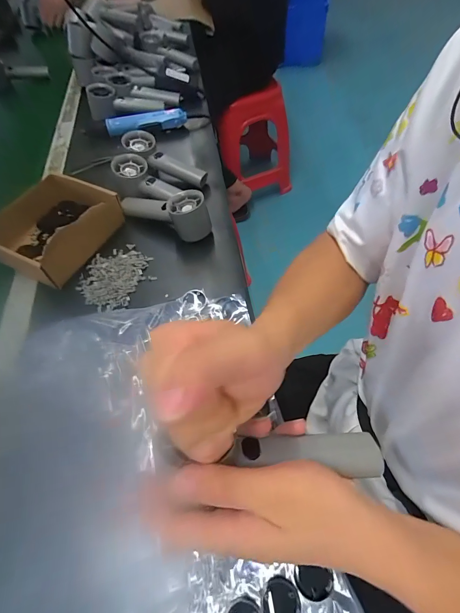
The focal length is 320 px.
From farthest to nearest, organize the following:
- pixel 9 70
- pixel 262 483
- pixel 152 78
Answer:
pixel 9 70 → pixel 152 78 → pixel 262 483

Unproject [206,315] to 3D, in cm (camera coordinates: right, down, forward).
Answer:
(-3.0, 1.2, 39.0)

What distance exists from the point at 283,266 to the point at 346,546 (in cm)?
181.0

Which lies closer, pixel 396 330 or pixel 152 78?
pixel 396 330

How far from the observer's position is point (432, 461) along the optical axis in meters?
0.25

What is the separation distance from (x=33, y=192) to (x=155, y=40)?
24.15 inches

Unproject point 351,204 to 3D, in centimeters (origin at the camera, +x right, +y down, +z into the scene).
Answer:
(12.4, -10.4, 32.5)

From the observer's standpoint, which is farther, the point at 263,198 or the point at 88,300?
the point at 263,198

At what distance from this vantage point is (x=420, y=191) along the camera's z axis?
9.60 inches

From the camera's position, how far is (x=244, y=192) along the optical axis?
5.067ft

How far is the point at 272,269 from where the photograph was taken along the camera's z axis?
6.181ft

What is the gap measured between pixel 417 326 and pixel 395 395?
81 mm

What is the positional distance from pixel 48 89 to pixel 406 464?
1148 mm

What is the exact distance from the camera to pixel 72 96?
0.79 meters

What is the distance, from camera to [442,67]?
8.80 inches

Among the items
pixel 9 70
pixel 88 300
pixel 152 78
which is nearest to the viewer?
pixel 88 300

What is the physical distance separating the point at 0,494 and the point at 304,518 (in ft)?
1.01

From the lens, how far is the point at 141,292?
453 millimetres

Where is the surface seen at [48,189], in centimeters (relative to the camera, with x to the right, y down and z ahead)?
(-29.6, -19.0, 51.8)

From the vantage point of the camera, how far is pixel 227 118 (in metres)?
1.28

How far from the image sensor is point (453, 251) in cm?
21.3

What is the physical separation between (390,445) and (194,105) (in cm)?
85.1

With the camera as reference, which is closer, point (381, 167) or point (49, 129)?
point (381, 167)
